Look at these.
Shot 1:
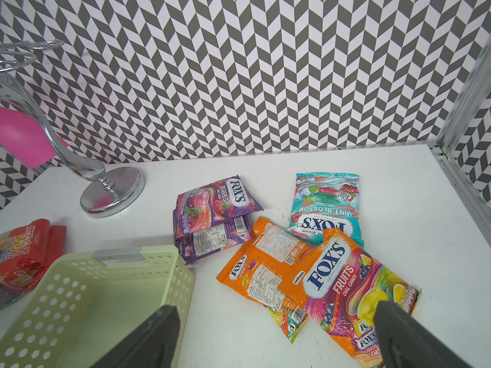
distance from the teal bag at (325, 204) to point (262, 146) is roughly 0.26 m
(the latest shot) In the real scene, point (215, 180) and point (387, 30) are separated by 0.46 m, point to point.
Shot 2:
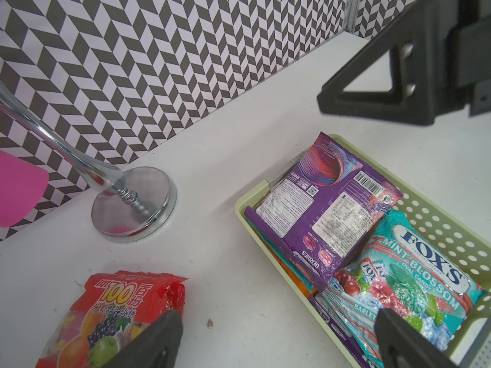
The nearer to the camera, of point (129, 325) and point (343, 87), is point (343, 87).
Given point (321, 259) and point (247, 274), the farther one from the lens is point (247, 274).
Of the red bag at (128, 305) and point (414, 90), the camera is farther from the red bag at (128, 305).
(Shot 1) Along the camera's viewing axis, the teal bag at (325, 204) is 0.38 m out.
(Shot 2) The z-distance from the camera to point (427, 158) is 0.39 m.
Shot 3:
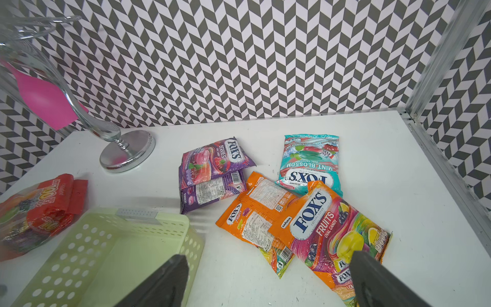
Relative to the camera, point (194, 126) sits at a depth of 0.56 m.
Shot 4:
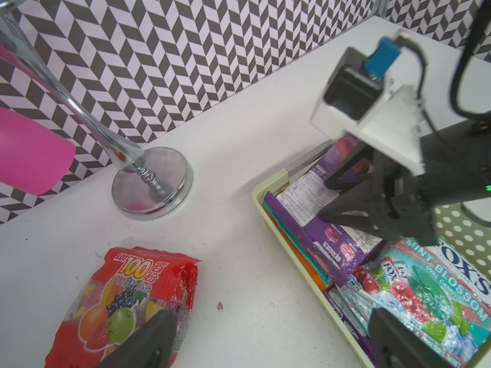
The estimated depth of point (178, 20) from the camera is 0.41 m.
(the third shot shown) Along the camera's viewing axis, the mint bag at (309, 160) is 0.39 m out.
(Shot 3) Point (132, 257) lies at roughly 0.33 m from the camera.
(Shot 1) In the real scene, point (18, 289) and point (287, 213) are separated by 0.52 m, point to point.
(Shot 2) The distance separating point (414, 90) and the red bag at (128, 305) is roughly 0.38 m.
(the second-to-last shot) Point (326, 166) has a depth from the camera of 0.37 m.
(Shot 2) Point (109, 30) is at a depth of 0.38 m.
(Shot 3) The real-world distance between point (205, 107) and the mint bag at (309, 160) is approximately 0.37 m.
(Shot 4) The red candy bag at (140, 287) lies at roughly 0.28 m from the camera.
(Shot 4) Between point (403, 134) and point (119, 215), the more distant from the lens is point (119, 215).
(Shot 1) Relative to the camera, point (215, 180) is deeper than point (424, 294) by 0.26 m.
